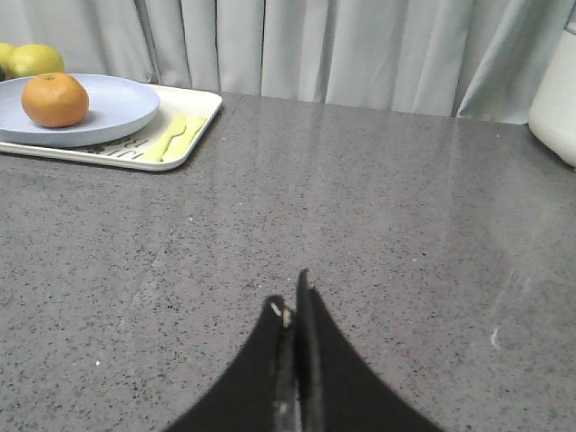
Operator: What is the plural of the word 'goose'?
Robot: Geese
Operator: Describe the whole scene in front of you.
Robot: A speckled dark grey countertop fills most of the view, with the dark tips of a gripper at the bottom. At the upper left, a round orange fruit sits on a pale blue plate resting on a cream board or tray, with a light yellow utensil-like item beside it and yellow-green fruit at the edge. A pale curtain-like backdrop hangs behind, and part of a rounded white object shows at the right edge.
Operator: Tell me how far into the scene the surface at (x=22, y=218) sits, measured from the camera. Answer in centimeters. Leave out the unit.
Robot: 40
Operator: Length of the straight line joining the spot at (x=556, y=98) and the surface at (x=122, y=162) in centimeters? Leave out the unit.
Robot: 56
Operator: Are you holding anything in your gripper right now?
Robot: No, your view shows nothing held in the gripper.
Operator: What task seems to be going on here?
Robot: It looks like a tabletop task of moving fruit to or from a plate, though nothing is being handled yet.
